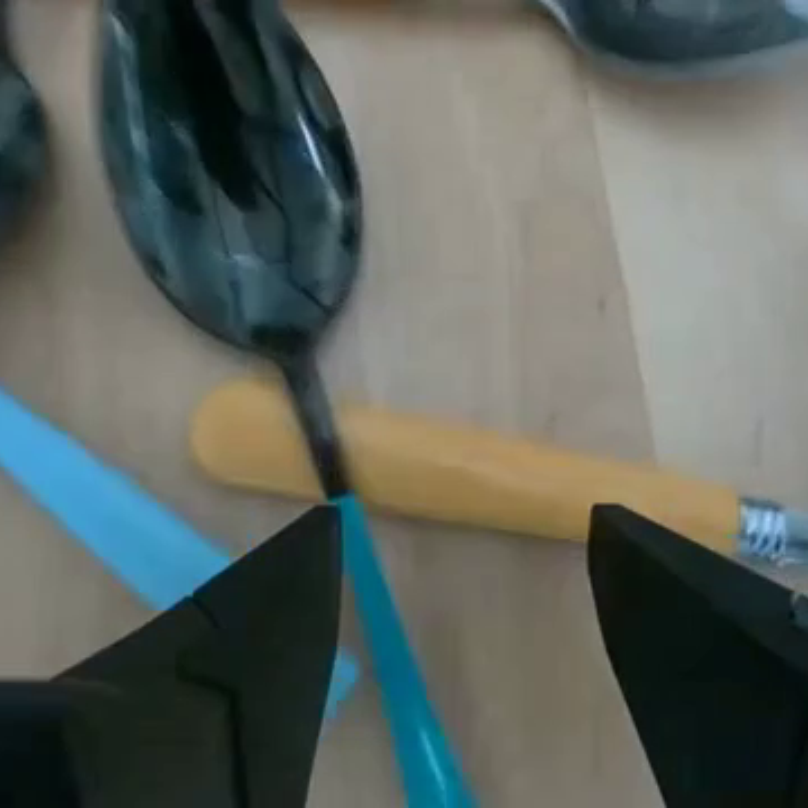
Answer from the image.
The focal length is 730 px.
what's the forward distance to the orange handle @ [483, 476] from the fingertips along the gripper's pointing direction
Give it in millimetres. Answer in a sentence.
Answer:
Projected onto the approach axis, the distance from the fingertips to the orange handle @ [483, 476] comes to 15 mm.
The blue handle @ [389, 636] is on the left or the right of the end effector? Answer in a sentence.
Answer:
The side of the gripper that the blue handle @ [389, 636] is on is the left.
